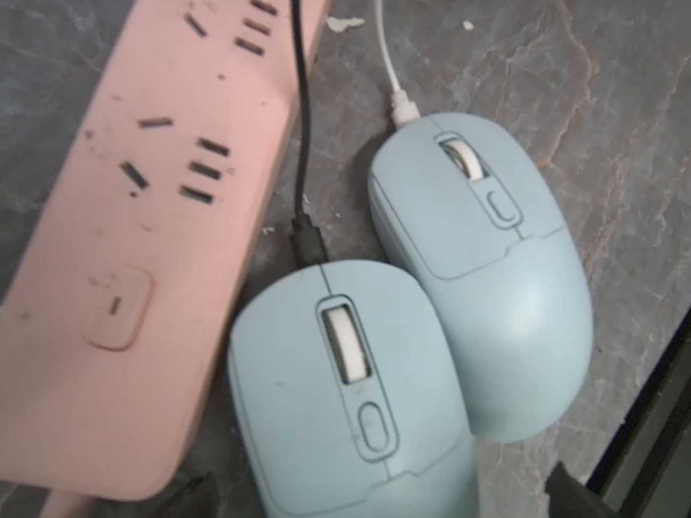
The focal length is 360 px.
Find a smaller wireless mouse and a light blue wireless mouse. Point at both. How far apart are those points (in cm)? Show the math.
Smaller wireless mouse: at (341, 368), depth: about 8.9 cm
Light blue wireless mouse: at (467, 215), depth: about 10.9 cm
Difference across the image: about 5.2 cm
Depth difference = 10.9 - 8.9 = 2.0 cm
Total distance = sqrt(difference across the image^2 + depth difference^2) = sqrt(5.2^2 + 2.0^2) = 5.6 cm
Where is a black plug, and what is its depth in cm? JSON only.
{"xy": [309, 245], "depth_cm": 11.1}
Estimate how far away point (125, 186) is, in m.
0.088
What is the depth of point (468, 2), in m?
0.158
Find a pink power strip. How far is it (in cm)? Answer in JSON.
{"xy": [86, 393], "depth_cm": 8.1}
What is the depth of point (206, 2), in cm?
9.9
